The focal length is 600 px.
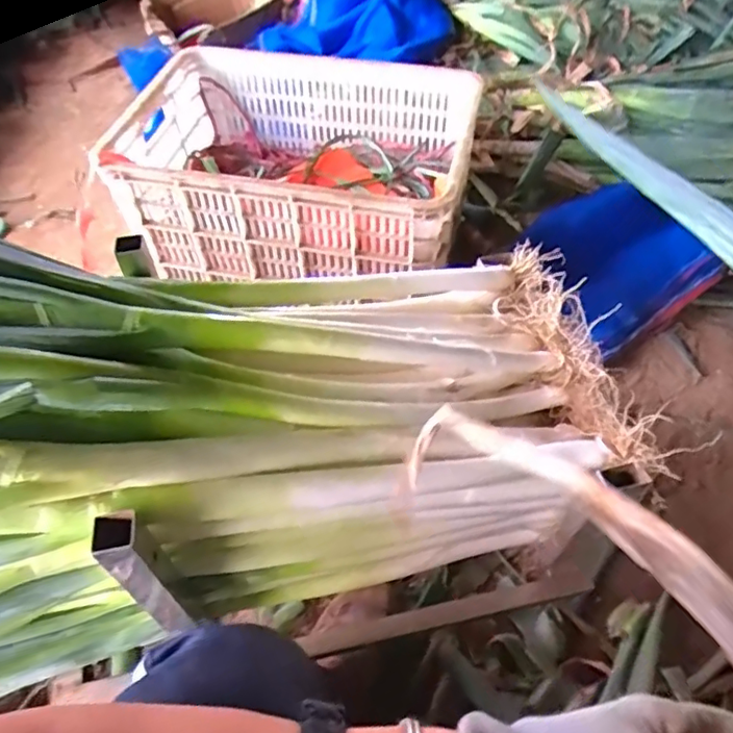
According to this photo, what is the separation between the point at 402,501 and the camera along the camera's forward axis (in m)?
0.460

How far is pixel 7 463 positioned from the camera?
0.346 m

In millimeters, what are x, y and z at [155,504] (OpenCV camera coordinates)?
(-138, 90, 389)

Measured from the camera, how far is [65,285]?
39.7 centimetres

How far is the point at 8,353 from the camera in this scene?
0.345 m

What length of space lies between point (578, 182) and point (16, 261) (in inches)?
40.16

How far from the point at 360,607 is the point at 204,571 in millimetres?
276

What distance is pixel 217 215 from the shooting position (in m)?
0.833

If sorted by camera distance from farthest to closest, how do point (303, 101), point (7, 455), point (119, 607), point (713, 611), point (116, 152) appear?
point (303, 101) > point (116, 152) > point (119, 607) > point (7, 455) > point (713, 611)

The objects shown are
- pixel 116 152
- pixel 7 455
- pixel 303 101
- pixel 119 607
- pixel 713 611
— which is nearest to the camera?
pixel 713 611

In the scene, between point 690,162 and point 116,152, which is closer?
point 116,152

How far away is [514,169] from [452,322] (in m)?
0.709

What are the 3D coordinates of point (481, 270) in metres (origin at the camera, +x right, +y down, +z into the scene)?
(0.119, -0.100, 0.615)

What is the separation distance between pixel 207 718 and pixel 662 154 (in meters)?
1.137

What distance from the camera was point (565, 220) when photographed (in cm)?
102.7

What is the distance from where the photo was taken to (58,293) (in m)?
0.390

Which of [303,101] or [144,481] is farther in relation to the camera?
[303,101]

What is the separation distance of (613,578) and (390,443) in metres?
0.439

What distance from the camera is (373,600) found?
2.255 feet

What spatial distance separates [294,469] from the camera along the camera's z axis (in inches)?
17.22

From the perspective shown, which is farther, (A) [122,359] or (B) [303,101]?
(B) [303,101]

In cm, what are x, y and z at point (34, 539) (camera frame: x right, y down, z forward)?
(-20.5, 10.7, 36.8)

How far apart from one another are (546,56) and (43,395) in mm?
1232
